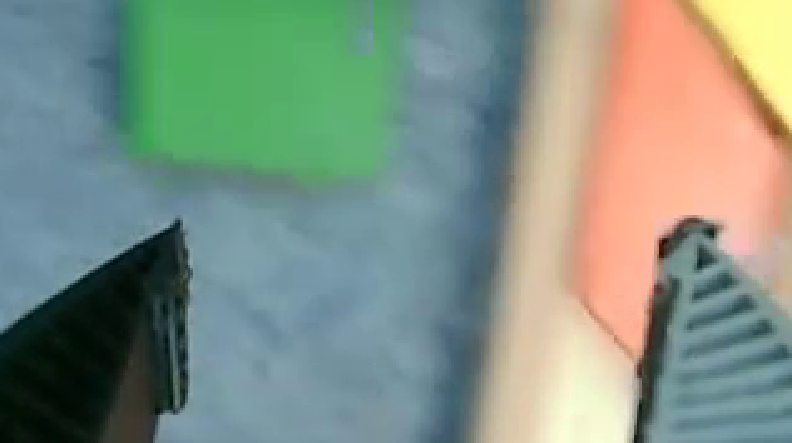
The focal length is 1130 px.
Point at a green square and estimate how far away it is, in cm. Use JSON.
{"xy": [261, 18], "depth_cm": 15.0}
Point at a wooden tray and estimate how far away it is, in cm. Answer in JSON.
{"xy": [557, 396], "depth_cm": 18.0}
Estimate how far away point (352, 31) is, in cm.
15.1
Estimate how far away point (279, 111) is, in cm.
15.5
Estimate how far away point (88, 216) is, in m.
0.171
